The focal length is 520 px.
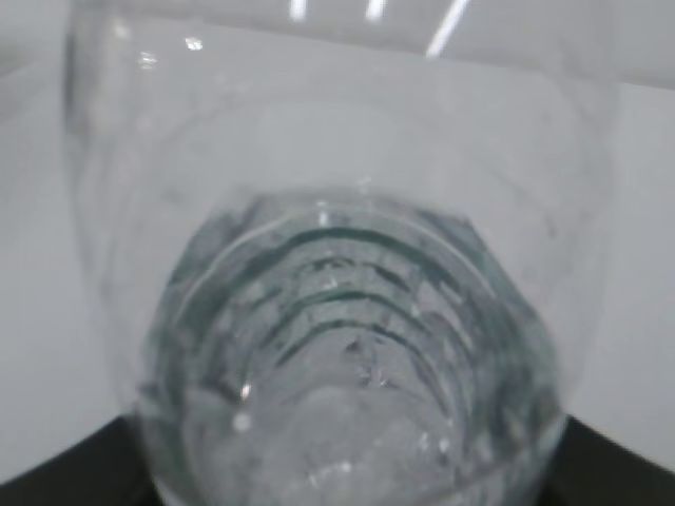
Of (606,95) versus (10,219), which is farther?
(606,95)

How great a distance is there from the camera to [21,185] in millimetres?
291

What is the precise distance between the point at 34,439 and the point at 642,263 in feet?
0.86

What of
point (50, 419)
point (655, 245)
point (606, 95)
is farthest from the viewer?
point (606, 95)

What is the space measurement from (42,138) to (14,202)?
66mm

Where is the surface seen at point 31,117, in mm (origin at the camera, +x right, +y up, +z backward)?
(-205, 77, -346)

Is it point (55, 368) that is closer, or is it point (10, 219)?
point (55, 368)

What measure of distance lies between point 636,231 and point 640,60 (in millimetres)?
172

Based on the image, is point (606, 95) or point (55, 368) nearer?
point (55, 368)

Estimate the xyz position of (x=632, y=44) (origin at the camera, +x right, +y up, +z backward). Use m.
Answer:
(0.203, 0.131, -0.363)

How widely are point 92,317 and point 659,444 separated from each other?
22.2 centimetres

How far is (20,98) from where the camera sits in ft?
1.20

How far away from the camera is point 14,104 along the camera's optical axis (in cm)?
35.8

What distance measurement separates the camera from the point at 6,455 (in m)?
0.17

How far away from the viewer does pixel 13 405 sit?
18.8 centimetres

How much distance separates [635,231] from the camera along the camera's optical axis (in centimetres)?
26.3

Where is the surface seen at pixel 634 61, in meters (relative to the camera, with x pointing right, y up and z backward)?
(0.209, 0.122, -0.370)

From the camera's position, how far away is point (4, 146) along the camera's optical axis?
1.048ft

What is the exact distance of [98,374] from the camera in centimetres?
19.9

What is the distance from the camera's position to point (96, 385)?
0.641 ft

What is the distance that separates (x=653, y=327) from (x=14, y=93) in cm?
41.7

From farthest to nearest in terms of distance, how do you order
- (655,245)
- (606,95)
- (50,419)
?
(606,95) > (655,245) > (50,419)
